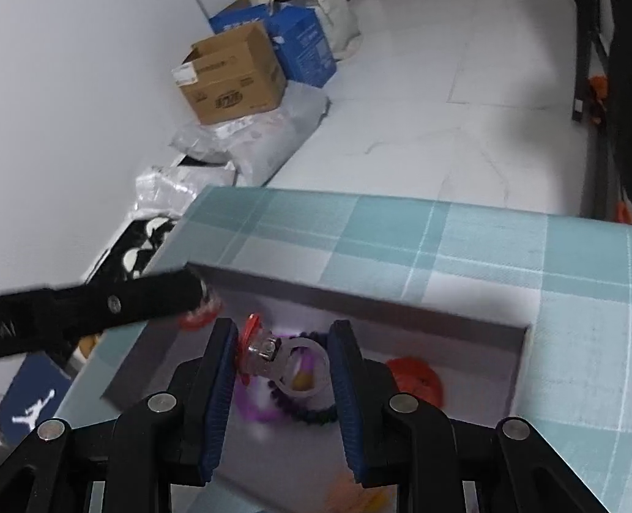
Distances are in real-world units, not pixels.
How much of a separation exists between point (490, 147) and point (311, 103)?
539mm

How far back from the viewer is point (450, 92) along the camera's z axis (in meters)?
1.019

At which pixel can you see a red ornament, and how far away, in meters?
(275, 351), 0.127 meters

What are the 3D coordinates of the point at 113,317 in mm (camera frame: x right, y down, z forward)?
(-68, 22, 115)

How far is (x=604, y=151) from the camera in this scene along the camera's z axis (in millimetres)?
673

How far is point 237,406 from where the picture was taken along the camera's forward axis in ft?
0.662

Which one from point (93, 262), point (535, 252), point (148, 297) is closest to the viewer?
point (148, 297)

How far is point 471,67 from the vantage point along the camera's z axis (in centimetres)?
107.2

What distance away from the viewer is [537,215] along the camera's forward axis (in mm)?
221

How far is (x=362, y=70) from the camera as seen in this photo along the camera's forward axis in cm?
125.2

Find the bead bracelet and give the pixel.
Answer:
(306,409)

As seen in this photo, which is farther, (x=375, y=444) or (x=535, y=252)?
(x=535, y=252)

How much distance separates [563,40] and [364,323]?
1.500 m

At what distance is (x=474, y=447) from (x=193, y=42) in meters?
1.289

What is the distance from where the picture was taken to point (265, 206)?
311 millimetres

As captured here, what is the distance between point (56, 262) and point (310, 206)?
867mm

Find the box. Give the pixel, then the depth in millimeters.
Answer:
(372, 304), 162 millimeters

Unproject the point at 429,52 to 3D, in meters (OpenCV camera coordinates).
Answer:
(0.435, -0.745, 1.207)

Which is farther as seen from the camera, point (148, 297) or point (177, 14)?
point (177, 14)

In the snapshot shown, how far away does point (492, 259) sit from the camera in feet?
0.709
